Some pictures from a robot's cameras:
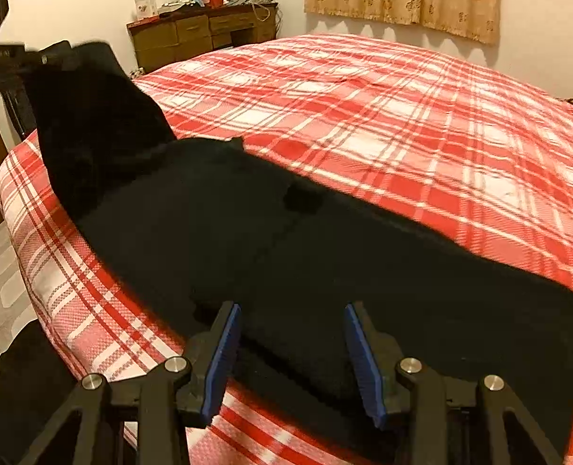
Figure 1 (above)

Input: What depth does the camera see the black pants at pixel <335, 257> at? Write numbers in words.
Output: Seventeen centimetres
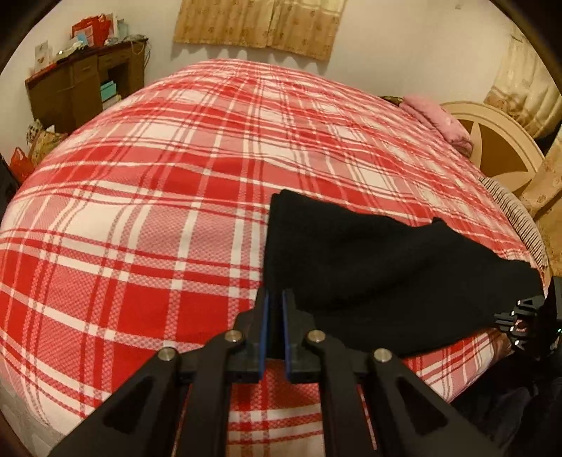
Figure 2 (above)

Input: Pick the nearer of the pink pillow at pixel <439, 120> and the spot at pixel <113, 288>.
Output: The spot at pixel <113, 288>
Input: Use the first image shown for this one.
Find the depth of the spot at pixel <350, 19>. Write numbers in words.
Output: One hundred eighty-four centimetres
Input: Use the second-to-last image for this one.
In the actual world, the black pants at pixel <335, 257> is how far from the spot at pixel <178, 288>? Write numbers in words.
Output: Ten centimetres
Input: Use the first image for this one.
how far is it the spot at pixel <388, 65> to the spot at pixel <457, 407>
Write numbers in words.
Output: Eighty centimetres
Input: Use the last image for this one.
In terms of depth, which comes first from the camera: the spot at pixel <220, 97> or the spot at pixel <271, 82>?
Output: The spot at pixel <220, 97>
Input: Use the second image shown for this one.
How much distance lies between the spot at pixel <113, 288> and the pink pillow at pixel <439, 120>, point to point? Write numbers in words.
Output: One hundred sixty-six centimetres
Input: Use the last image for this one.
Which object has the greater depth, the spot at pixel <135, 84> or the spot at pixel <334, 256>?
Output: The spot at pixel <135, 84>
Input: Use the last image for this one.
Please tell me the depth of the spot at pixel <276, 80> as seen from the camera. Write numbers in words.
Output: Sixty-three centimetres
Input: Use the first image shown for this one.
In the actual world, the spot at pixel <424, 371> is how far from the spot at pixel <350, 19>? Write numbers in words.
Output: Two hundred fifty-four centimetres
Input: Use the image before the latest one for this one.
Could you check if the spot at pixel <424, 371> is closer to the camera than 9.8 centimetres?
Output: Yes
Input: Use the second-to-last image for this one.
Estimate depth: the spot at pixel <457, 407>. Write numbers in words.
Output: Six centimetres
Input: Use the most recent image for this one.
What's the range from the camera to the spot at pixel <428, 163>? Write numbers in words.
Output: Forty-eight centimetres
